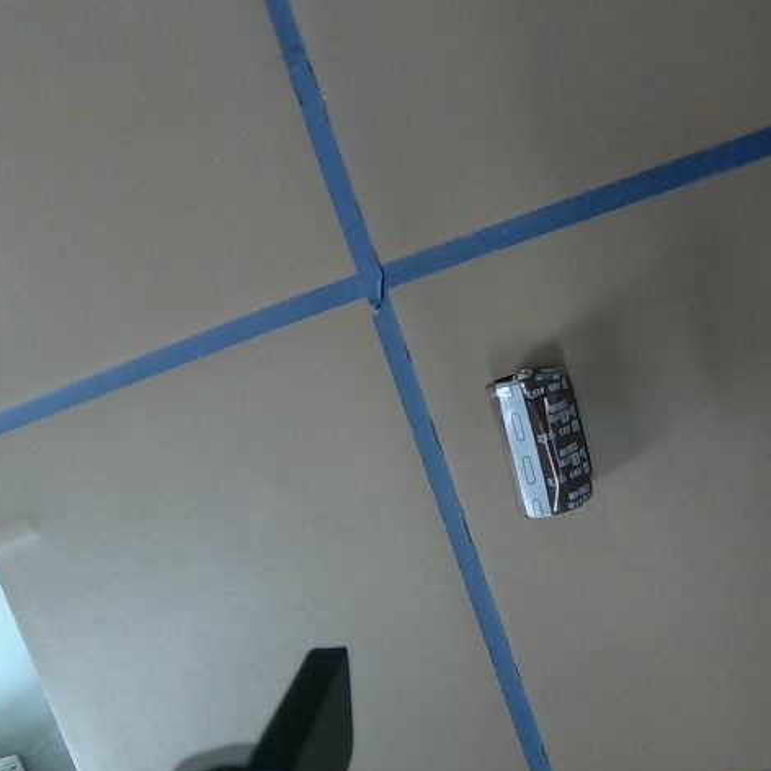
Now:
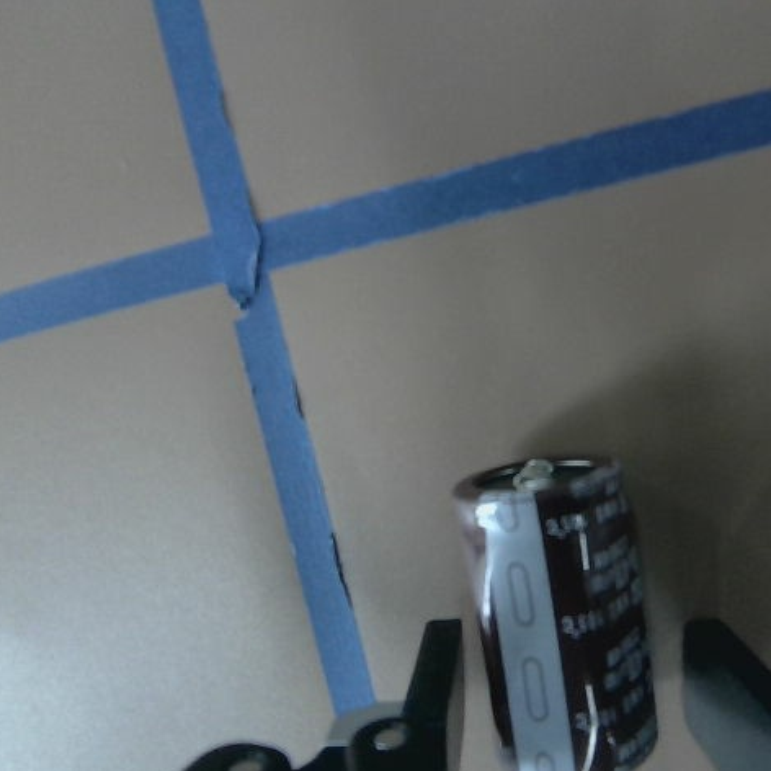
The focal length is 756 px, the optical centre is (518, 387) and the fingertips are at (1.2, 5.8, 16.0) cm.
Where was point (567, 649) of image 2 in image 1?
[540, 449]
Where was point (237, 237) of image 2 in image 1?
[370, 274]
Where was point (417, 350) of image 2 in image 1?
[464, 322]
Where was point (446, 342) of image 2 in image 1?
[478, 316]
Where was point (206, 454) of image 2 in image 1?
[363, 385]
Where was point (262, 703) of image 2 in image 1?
[400, 510]
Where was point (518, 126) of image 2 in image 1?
[502, 207]
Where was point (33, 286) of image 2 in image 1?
[269, 307]
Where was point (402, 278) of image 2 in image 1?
[453, 287]
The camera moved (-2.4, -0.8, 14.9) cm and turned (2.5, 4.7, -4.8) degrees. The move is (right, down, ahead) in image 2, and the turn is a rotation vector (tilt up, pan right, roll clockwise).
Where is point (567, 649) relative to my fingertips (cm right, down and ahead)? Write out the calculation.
Match in image 1: (540, 449)
Lens distortion: small
Without the rotation = (540, 449) rotated by (-2.5, -4.7, 4.8) degrees = (471, 481)
Parallax in y = 481 - 649 = -168 px
Pixels from centre = 481 - 387 = 94 px
Depth = (focal length · move down - pixels from centre · move ahead) / parallax = (756 · (-0.8) - 94 · 14.9) / (-168) = (-604.8 - 1400.6) / (-168) = -2005.4 / (-168) = 11.9 cm
Right of the camera = (x - centre x) · depth / focal length = (567 - 518) · 11.9 / 756 = 0.8 cm
Down from the camera = (y - centre y) · depth / focal length = (649 - 387) · 11.9 / 756 = 4.1 cm
Offset = (right, down, depth) - fingertips = (0.8, 4.1, 11.9) - (1.2, 5.8, 16.0) = (-0.4, -1.7, -4.1) cm
Between the fingers? no
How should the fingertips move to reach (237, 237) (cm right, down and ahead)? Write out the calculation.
Match in image 1: (370, 274)
Lens distortion: small
Without the rotation = (370, 274) rotated by (-2.5, -4.7, 4.8) degrees = (314, 291)
Parallax in x = 314 - 237 = 77 px
Pixels from centre = 314 - 518 = -204 px
Depth = (focal length · move right - pixels from centre · move ahead) / parallax = (756 · (-2.4) - (-204) · 14.9) / 77 = (-1814.4 - (-3039.6)) / 77 = 1225.2 / 77 = 15.9 cm
Right of the camera = (x - centre x) · depth / focal length = (237 - 518) · 15.9 / 756 = -5.9 cm
Down from the camera = (y - centre y) · depth / focal length = (237 - 387) · 15.9 / 756 = -3.2 cm
Offset = (right, down, depth) - fingertips = (-5.9, -3.2, 15.9) - (1.2, 5.8, 16.0) = (-7.1, -9.0, -0.1) cm
Between the fingers? no
